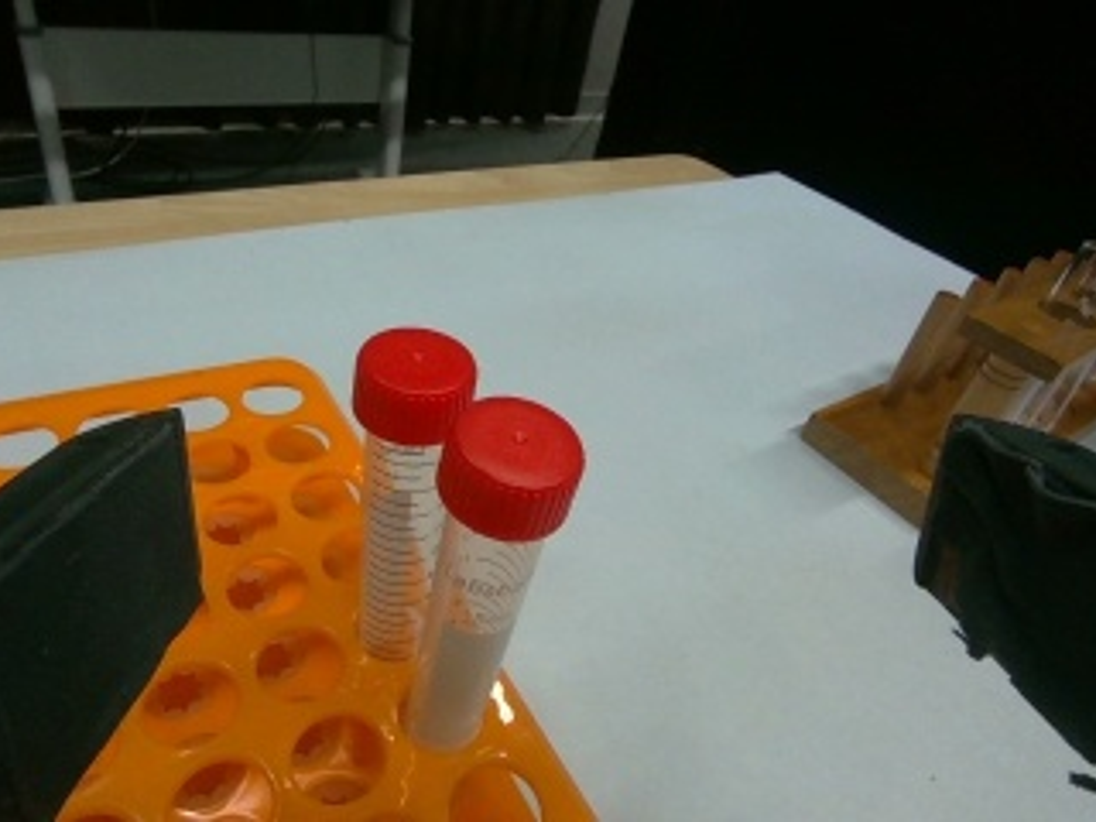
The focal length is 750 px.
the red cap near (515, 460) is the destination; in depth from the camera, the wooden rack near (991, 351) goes closer
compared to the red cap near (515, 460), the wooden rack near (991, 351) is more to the right in this shot.
